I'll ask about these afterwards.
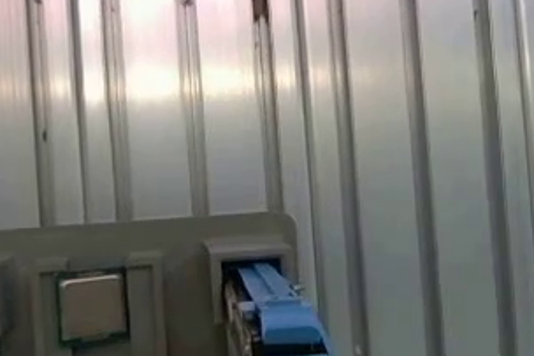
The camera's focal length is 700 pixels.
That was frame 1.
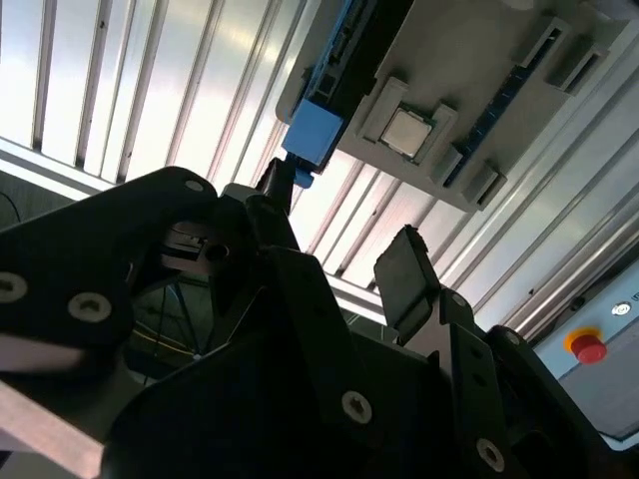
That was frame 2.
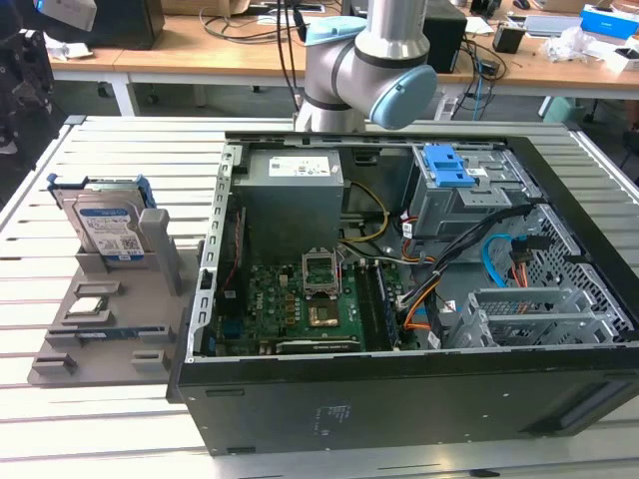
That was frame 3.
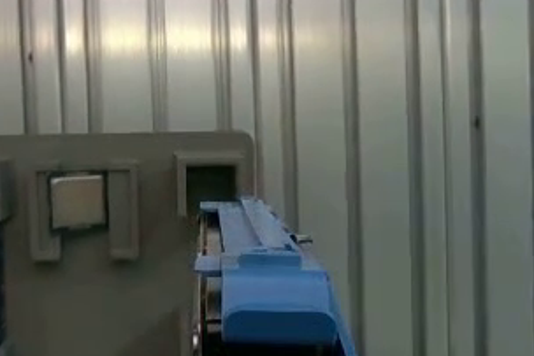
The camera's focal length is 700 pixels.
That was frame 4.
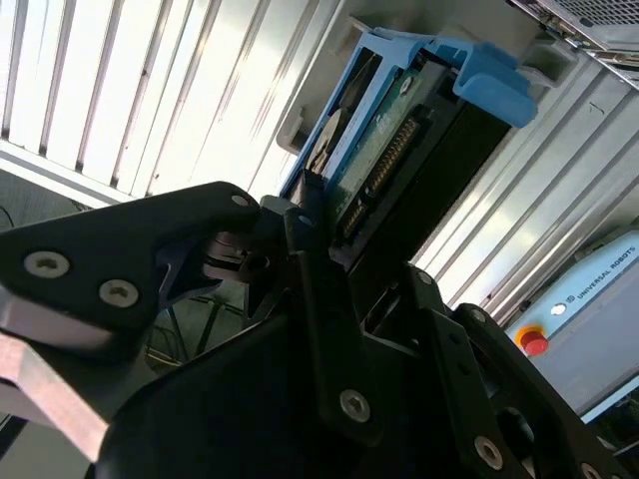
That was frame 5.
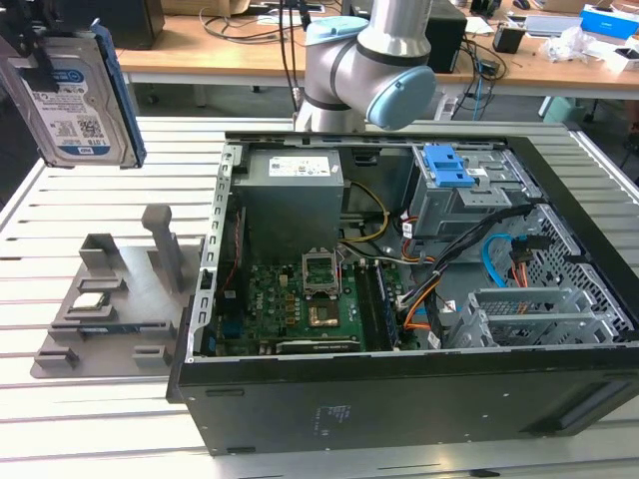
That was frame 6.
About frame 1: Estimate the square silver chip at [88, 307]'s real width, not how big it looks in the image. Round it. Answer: 3cm
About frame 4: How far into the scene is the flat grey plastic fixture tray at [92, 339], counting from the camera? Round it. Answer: It's about 43cm away.
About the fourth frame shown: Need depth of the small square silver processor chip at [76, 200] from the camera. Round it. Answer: Somewhere near 42cm.
